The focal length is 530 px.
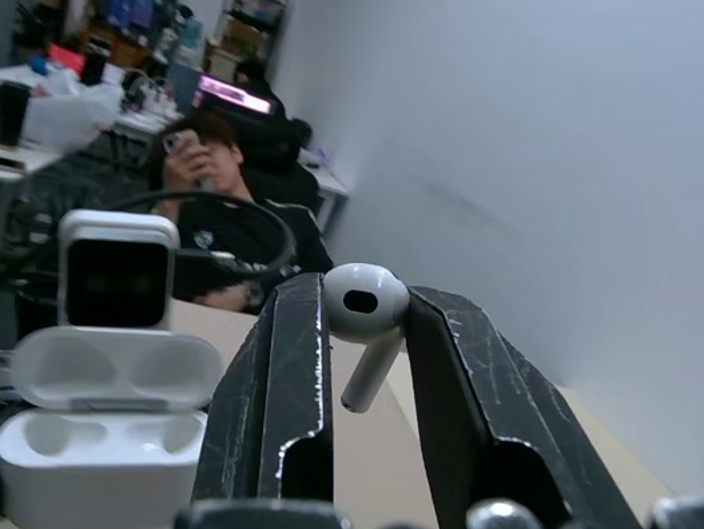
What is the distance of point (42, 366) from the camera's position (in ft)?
0.435

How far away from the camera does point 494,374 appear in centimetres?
6.7

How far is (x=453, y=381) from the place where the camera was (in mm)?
69

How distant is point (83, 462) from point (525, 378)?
0.361 ft

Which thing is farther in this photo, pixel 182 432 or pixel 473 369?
pixel 182 432

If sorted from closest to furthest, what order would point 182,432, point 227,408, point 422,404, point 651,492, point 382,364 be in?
point 227,408
point 422,404
point 382,364
point 182,432
point 651,492

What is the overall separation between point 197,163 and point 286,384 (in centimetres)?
112.8

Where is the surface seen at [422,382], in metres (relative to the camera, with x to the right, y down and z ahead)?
(0.011, 0.019, 0.085)

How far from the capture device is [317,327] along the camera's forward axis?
0.245ft

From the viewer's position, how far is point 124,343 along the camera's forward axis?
0.141 metres

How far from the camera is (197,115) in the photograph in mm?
1287

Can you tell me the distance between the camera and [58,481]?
0.124m

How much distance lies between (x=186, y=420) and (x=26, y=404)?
41 millimetres

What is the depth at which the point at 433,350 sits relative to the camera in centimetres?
7.9

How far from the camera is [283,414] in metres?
0.060

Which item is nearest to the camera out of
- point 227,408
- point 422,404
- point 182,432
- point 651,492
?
point 227,408

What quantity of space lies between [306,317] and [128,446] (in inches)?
3.29

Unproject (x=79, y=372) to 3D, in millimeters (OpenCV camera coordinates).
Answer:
(-72, 28, 136)

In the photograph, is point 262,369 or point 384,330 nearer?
point 262,369

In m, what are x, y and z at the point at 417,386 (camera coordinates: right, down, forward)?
(0.011, 0.020, 0.088)

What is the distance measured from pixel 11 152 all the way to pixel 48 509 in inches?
60.30

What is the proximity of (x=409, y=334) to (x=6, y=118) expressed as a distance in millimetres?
1576

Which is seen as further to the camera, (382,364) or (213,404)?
(382,364)
